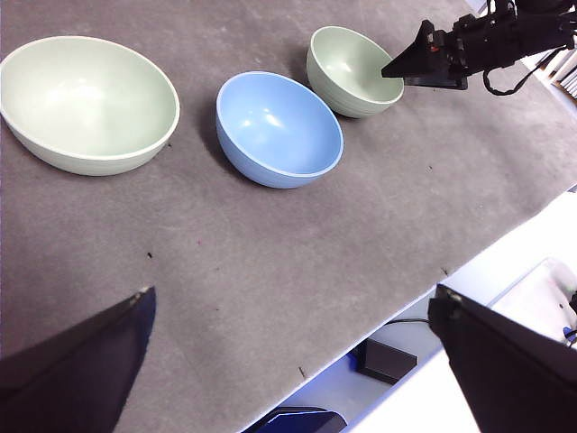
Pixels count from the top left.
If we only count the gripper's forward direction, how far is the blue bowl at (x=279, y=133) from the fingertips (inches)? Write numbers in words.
fourteen inches
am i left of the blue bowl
no
